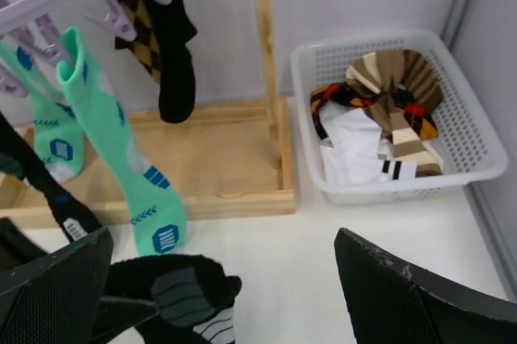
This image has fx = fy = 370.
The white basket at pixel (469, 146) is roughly 27.3cm across.
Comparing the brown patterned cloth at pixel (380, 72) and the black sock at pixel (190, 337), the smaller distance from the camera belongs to the black sock.
